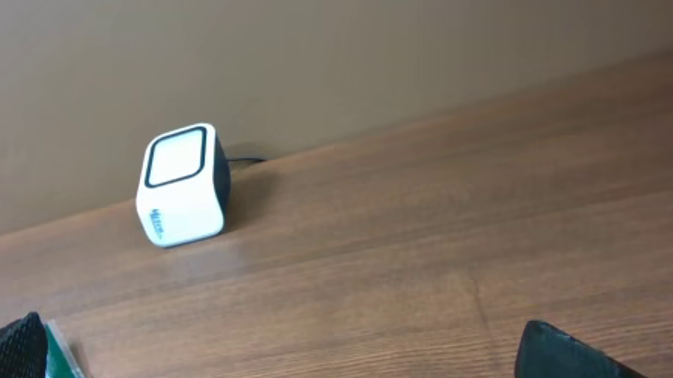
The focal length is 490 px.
how far ahead along the gripper direction is the boxy white scanner
Use millimeters.

383

is the boxy white scanner on the gripper's right side

no

